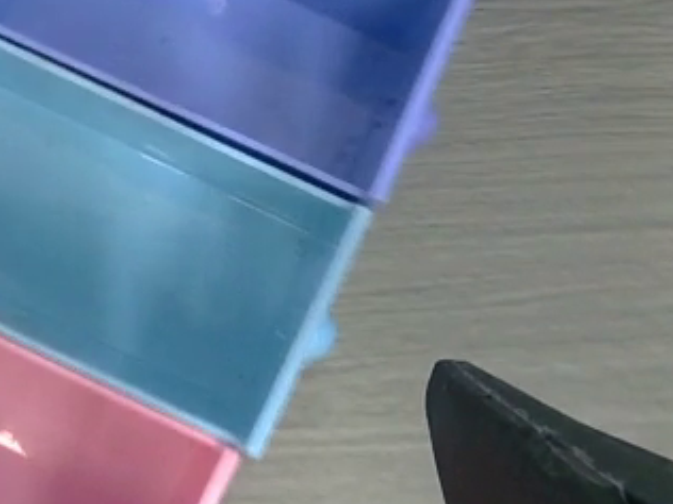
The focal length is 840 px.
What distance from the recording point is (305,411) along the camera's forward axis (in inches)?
11.98

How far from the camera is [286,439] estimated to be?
0.995ft

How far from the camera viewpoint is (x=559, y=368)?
1.047ft

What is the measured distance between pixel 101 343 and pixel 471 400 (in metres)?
0.195

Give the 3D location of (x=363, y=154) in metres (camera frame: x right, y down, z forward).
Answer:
(0.009, -0.034, 0.299)

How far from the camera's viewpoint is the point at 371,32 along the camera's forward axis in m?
0.304

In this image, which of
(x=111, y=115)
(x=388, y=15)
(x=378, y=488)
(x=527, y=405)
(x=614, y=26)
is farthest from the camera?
(x=614, y=26)

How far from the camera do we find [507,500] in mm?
115

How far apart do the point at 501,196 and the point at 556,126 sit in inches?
1.31

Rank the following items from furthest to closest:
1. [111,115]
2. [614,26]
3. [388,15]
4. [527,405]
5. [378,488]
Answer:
[614,26]
[378,488]
[388,15]
[111,115]
[527,405]

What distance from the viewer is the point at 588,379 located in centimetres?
32.1

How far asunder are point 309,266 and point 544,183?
92 mm

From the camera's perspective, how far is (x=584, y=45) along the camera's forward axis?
12.83 inches

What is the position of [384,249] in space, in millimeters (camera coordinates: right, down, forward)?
(17, -1, 311)

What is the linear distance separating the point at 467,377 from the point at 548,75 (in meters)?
0.216

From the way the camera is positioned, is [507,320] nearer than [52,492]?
No

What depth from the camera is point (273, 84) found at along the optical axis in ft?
1.007

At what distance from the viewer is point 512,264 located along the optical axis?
31.8 centimetres

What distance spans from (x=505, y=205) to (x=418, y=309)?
1.97 inches

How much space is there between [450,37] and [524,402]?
14.2cm

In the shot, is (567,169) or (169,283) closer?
(169,283)

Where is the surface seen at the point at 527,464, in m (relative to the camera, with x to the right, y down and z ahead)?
(0.024, 0.027, 0.109)
